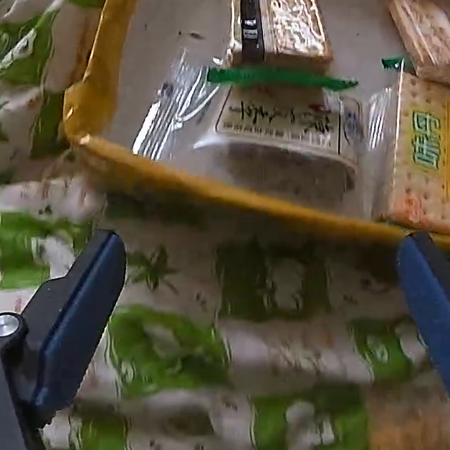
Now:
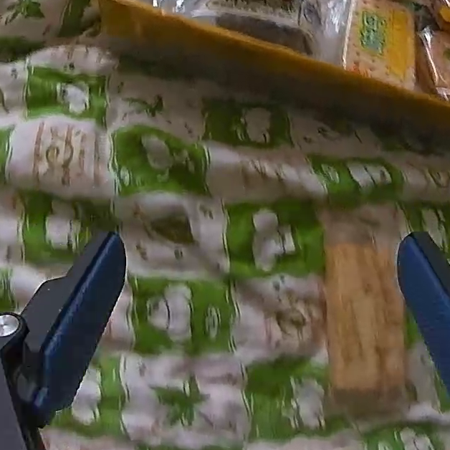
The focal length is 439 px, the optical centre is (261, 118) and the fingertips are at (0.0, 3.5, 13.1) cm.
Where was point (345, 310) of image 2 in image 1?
out of view
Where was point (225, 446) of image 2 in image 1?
out of view
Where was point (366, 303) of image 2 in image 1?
out of view
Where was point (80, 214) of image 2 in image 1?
[79, 409]
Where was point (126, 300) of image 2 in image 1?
out of view
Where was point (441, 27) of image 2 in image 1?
out of view
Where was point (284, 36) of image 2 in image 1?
[320, 172]
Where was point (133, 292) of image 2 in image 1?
out of view
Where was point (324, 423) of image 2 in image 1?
out of view
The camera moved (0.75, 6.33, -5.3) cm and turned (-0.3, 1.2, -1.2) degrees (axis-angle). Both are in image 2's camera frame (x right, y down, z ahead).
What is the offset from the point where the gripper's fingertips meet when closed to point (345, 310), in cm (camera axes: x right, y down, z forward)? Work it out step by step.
Same point in image 1: out of view, so can't triangulate
Depth ≈ 16.9 cm
Right of the camera ≈ 3.5 cm
Down from the camera ≈ 8.0 cm
Offset = (right, down, depth) - fingertips = (3.5, 8.0, 16.9) - (0.0, 3.5, 13.1) = (3.5, 4.5, 3.8) cm
Between the fingers? no
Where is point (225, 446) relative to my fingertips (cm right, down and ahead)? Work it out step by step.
Same point in image 1: out of view, so can't triangulate
Depth ≈ 14.0 cm
Right of the camera ≈ -1.5 cm
Down from the camera ≈ 13.1 cm
Offset = (right, down, depth) - fingertips = (-1.5, 13.1, 14.0) - (0.0, 3.5, 13.1) = (-1.5, 9.6, 0.9) cm
Between the fingers? no
